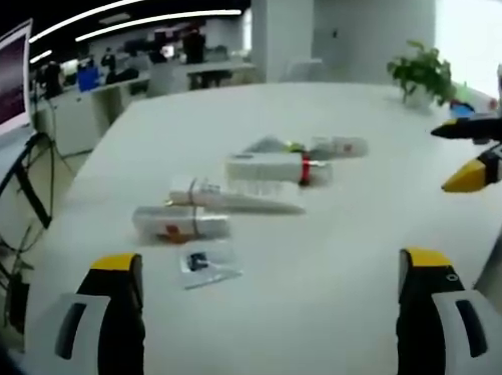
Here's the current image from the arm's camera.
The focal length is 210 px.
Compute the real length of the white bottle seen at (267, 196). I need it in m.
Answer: 0.184m
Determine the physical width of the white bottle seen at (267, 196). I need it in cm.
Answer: 3.9cm
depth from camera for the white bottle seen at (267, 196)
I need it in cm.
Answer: 28.7cm
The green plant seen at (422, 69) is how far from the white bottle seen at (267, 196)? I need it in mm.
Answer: 959mm
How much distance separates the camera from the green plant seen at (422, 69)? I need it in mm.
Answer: 745mm
